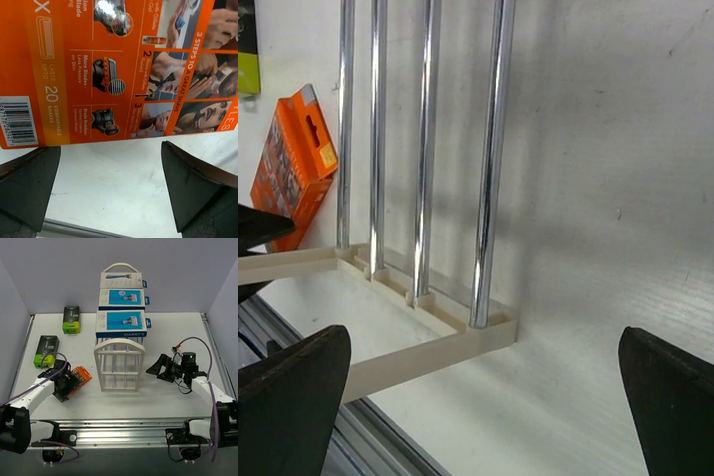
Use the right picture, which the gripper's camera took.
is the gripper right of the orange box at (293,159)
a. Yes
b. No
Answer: a
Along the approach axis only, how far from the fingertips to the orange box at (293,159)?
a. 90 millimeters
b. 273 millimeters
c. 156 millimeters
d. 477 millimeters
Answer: b
